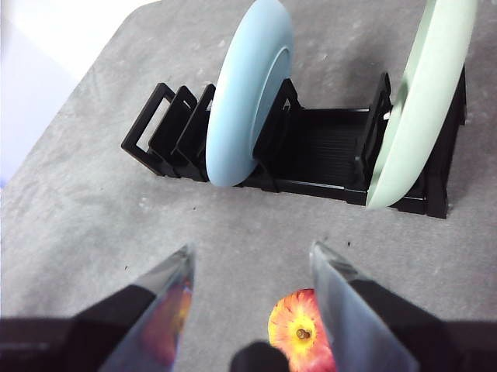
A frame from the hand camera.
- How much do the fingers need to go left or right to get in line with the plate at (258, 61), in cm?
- 0.3 cm to the right
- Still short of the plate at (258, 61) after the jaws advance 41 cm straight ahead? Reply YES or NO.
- NO
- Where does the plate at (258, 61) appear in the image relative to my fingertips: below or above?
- above
